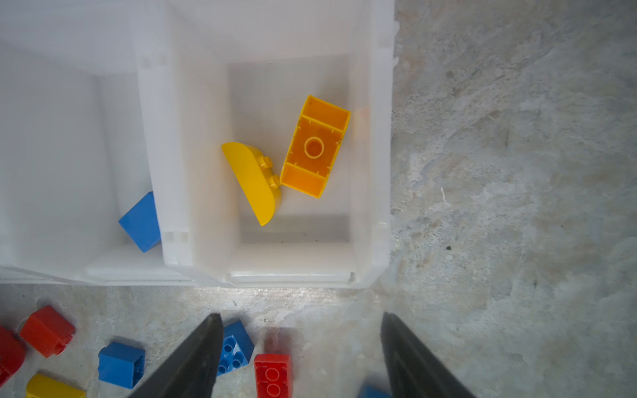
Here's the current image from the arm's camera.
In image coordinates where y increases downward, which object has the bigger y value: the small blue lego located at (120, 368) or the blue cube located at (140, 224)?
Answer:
the small blue lego
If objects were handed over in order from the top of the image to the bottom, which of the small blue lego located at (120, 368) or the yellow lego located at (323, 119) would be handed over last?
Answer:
the small blue lego
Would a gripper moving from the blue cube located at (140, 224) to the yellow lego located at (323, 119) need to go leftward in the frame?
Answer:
no
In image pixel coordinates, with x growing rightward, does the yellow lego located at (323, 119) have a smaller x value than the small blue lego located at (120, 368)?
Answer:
no
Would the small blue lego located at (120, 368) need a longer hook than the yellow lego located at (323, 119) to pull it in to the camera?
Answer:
yes
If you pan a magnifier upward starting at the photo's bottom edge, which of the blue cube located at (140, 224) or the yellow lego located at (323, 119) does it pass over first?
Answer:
the blue cube
